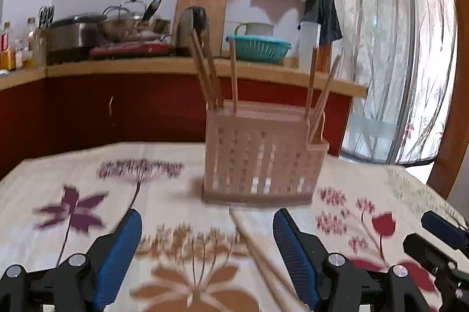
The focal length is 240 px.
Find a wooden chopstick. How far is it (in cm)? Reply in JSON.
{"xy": [215, 84], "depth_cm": 27.0}
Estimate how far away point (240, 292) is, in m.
0.21
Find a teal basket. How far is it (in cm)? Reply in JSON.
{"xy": [251, 47], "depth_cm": 86.8}
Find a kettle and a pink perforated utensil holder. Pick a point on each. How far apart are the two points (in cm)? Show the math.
Kettle: pixel (192, 18), depth: about 83.2 cm
Pink perforated utensil holder: pixel (260, 158), depth: about 31.3 cm
Offset in the image plane: about 56.4 cm
Depth offset = 83.2 - 31.3 = 51.9 cm
Total distance = sqrt(offset in the image plane^2 + depth offset^2) = sqrt(56.4^2 + 51.9^2) = 76.6 cm
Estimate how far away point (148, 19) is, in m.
0.72
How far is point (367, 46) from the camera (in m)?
1.11
